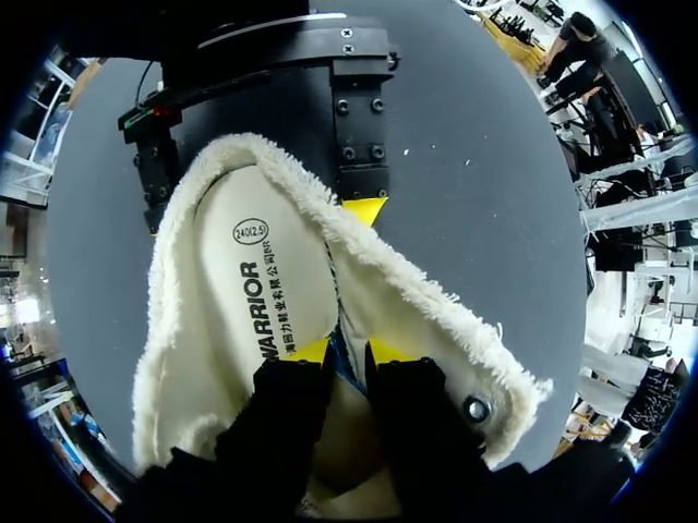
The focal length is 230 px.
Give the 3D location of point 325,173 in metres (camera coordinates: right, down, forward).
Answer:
(-0.014, -0.046, 0.123)

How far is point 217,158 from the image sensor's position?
7.7cm

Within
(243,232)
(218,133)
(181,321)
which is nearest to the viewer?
(181,321)

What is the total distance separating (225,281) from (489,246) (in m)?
0.151

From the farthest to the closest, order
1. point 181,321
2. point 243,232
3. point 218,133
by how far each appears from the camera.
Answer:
point 218,133 → point 243,232 → point 181,321

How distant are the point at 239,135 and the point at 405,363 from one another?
0.356 ft

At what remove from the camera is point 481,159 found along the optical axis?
0.132 m

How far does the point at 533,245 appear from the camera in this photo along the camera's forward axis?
5.31 inches

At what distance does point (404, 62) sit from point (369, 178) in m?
0.130

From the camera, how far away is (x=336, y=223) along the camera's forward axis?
0.090 m

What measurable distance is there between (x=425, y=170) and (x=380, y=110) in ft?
0.201

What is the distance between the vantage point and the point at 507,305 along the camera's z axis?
0.431 ft

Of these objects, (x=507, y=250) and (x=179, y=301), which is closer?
(x=179, y=301)

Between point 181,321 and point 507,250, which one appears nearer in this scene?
point 181,321

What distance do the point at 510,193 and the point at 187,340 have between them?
20.7 centimetres

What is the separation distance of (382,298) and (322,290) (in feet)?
0.088

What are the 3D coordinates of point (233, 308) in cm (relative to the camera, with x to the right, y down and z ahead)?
(-5.3, 2.4, 9.2)

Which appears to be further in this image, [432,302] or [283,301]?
[283,301]

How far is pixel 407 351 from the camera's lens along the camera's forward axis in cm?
8.7

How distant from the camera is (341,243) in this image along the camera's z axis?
0.092m

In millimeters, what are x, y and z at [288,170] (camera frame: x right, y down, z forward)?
(-24, -33, 82)

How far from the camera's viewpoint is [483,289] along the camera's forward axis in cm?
13.0

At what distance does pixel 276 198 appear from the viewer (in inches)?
3.57
